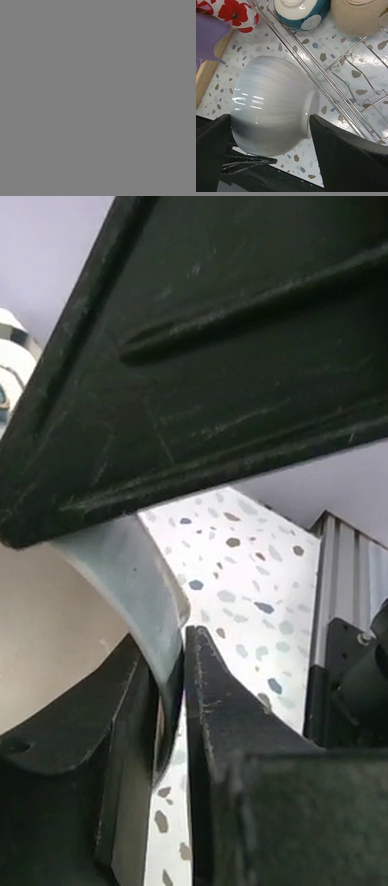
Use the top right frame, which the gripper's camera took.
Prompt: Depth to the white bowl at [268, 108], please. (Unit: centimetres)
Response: about 13.3 cm

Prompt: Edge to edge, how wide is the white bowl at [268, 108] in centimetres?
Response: about 7.1 cm

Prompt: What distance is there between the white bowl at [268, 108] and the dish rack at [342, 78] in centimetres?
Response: about 26.1 cm

